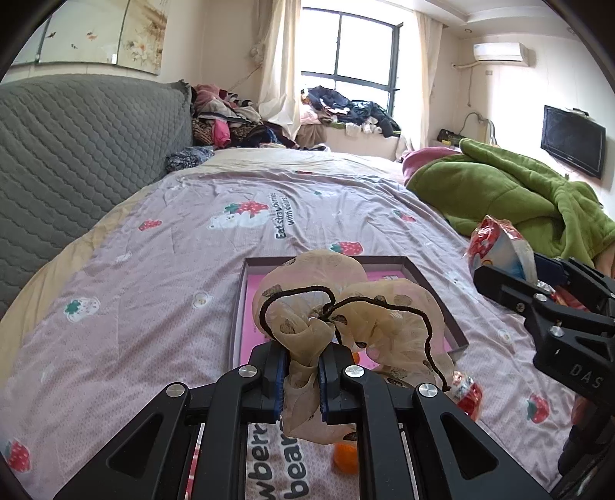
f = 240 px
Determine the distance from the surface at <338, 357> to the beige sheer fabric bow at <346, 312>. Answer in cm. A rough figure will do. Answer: 2
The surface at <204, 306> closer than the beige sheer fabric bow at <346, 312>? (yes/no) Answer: No
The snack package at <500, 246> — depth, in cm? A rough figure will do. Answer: 11
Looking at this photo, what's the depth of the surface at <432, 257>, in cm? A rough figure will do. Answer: 49
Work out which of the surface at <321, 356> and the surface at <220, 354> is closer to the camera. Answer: surface at <321, 356>
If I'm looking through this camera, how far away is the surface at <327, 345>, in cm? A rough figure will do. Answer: 9
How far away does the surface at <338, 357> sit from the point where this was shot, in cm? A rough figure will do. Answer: 9
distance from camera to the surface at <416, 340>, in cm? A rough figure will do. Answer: 10
